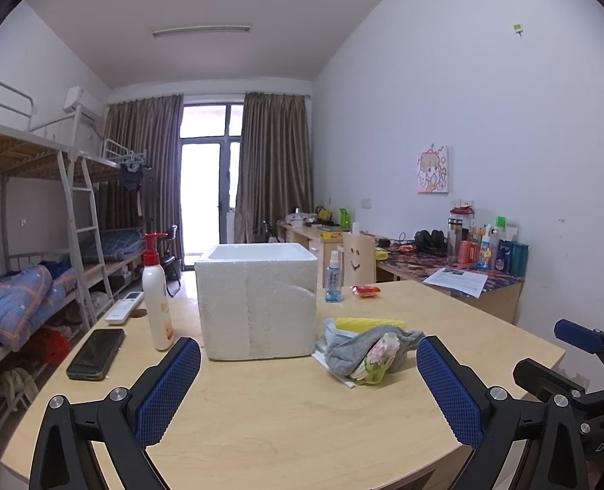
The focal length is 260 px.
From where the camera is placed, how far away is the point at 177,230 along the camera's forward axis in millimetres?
3542

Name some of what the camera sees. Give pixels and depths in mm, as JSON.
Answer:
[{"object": "floral pouch", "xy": [376, 361], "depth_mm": 298}, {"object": "black phone", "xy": [97, 353], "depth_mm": 310}, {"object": "lotion pump bottle", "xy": [156, 302], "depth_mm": 369}, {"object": "light blue mask", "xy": [332, 336], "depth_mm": 364}, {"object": "wooden table", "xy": [272, 424], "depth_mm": 243}, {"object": "remote", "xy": [124, 306], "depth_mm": 500}]

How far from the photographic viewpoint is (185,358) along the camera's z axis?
89mm

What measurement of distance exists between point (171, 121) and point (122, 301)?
12.074 ft

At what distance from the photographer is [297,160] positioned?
12.542 feet

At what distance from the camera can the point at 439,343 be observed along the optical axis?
9.1 centimetres

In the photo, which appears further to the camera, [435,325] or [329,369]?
[435,325]

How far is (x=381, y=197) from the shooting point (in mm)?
2120

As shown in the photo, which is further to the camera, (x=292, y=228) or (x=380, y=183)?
(x=292, y=228)

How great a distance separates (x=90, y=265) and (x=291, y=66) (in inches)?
143.08

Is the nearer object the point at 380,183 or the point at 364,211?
the point at 380,183

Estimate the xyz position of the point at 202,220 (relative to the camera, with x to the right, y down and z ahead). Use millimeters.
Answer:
(-1514, -387, 3770)

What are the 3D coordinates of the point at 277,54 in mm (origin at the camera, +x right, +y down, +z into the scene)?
(-359, -2656, 2895)

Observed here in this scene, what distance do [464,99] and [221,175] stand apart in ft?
11.140

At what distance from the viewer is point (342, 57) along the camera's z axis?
259.2cm

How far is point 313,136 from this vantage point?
378.3 centimetres

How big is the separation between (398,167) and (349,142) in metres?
0.960

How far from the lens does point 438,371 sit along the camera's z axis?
81 mm
